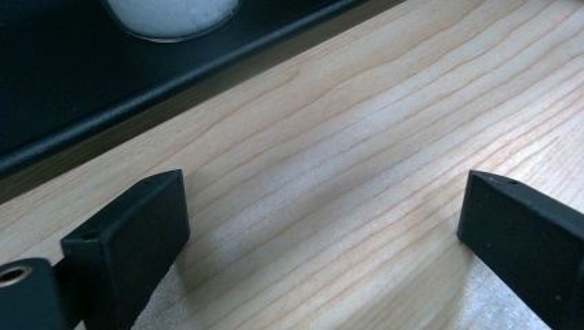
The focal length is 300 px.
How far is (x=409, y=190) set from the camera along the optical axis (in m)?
0.119

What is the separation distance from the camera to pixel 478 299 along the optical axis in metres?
0.104

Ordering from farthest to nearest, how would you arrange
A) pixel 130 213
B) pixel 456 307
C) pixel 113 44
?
pixel 113 44 > pixel 456 307 > pixel 130 213

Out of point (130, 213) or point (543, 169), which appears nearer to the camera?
point (130, 213)

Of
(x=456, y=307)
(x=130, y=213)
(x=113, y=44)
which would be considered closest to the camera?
(x=130, y=213)

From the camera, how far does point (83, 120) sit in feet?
0.354

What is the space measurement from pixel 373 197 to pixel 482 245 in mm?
41

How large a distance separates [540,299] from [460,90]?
0.321 ft

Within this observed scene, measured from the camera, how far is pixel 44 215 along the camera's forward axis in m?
0.114

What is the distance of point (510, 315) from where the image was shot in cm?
9.2

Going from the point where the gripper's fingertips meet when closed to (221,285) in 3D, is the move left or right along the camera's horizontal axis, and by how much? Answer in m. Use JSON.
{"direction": "left", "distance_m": 0.035}

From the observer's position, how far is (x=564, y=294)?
63 millimetres

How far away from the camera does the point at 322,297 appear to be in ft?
0.341

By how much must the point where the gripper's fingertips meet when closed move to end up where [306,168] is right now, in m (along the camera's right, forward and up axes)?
(-0.004, 0.008, 0.006)

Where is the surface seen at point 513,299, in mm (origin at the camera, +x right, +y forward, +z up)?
(68, 92, -41)

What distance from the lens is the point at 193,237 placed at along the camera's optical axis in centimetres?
11.1

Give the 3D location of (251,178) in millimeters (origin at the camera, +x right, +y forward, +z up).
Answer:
(-16, 120, -5)

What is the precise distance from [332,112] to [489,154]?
6.9cm

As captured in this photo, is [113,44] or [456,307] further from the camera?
[113,44]

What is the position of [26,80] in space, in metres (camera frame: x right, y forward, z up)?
(-0.107, 0.120, 0.034)

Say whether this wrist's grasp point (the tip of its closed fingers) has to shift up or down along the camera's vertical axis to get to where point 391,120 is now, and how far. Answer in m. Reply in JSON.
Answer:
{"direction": "up", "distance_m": 0.027}

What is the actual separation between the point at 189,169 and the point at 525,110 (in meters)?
0.151

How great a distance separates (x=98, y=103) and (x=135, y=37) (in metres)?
0.034

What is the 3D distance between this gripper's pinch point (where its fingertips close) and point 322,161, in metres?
0.014

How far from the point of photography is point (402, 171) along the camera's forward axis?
12.2 centimetres

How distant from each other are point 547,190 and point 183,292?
147 millimetres

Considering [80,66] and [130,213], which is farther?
[80,66]
